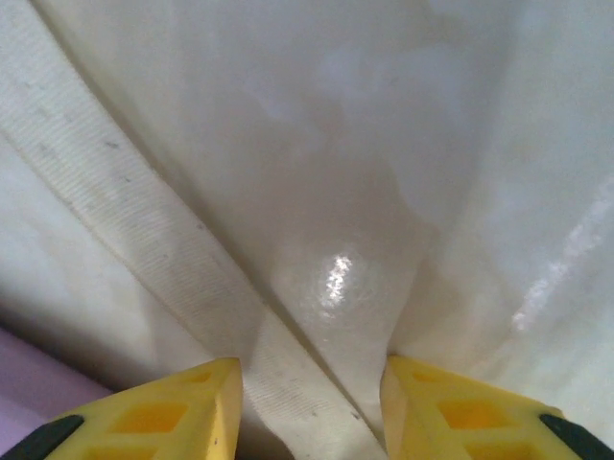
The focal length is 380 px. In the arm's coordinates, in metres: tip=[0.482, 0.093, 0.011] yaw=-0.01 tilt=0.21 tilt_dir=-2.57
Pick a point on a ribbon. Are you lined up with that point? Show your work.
Ribbon: at (144, 240)
Spot straight below the gripper: (310, 373)
Error right in the picture ~ -0.035 m
Error up in the picture ~ 0.037 m
Picture right, in the arm's axes = (cos(yaw), sin(yaw)) = (cos(-0.01), sin(-0.01)) = (1.000, -0.010)
Picture up, in the arm's axes = (-sin(yaw), cos(yaw)) = (0.010, 1.000)
Move = error right * picture right + error up * picture up = -0.035 * (1.000, -0.010) + 0.037 * (0.010, 1.000) = (-0.035, 0.037) m
Target = tip + move = (0.482, 0.093) + (-0.035, 0.037) = (0.447, 0.130) m
Distance to move = sqrt((-0.035)**2 + 0.037**2) = 0.051 m
Lined up (within 0.02 m)? 0.051 >= 0.02, so no
